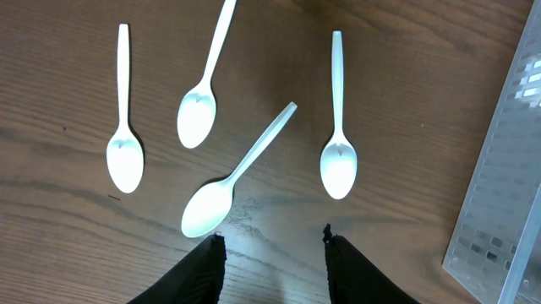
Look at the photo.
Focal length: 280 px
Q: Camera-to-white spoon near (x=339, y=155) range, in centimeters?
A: ~28.0cm.
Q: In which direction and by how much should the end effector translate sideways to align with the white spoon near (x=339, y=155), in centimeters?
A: 6.9cm right.
